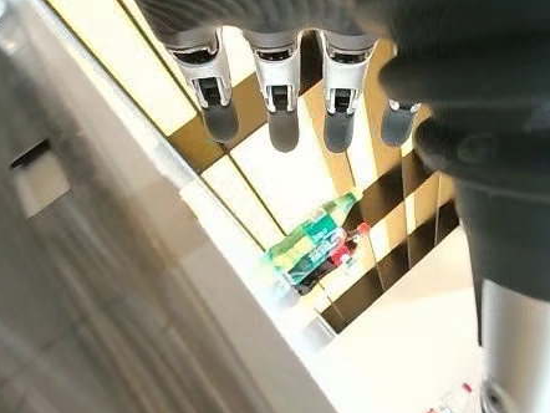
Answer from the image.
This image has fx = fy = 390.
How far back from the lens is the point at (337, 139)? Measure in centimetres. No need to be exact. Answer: 18 cm
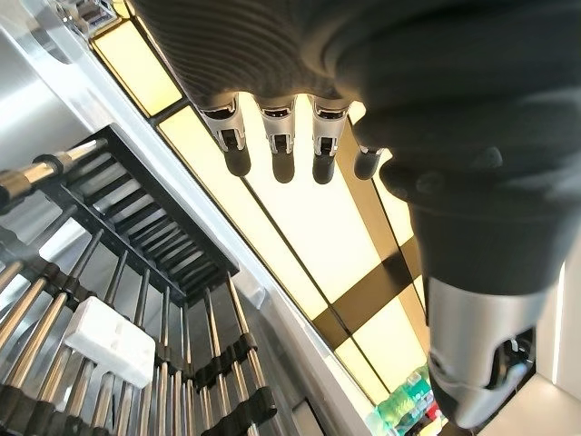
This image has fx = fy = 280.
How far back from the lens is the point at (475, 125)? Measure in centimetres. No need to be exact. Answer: 5 cm
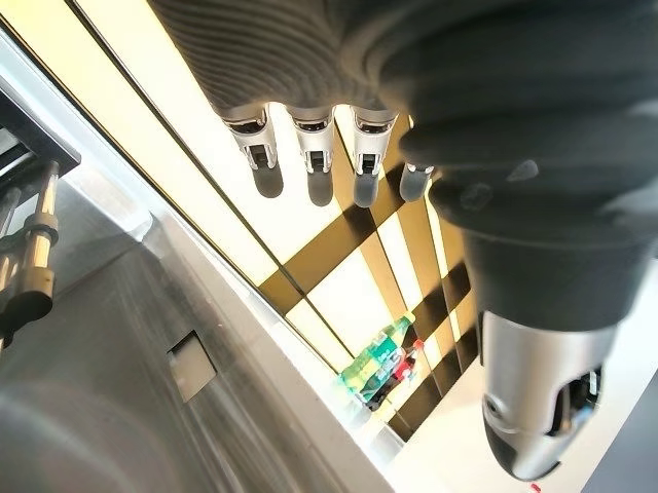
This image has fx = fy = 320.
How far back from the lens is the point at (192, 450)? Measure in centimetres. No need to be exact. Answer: 19 cm
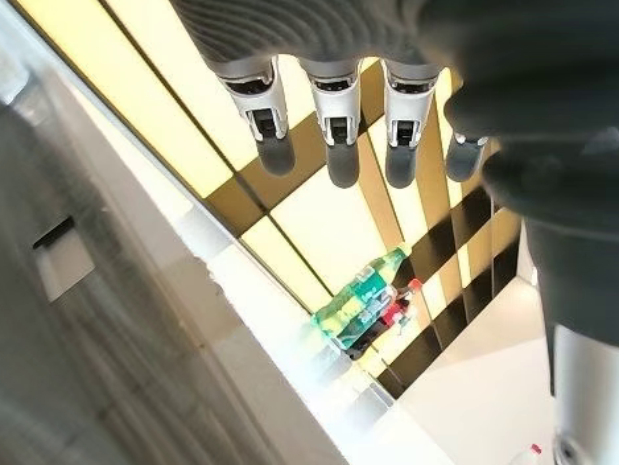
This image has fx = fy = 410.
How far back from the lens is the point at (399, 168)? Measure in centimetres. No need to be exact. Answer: 17 cm
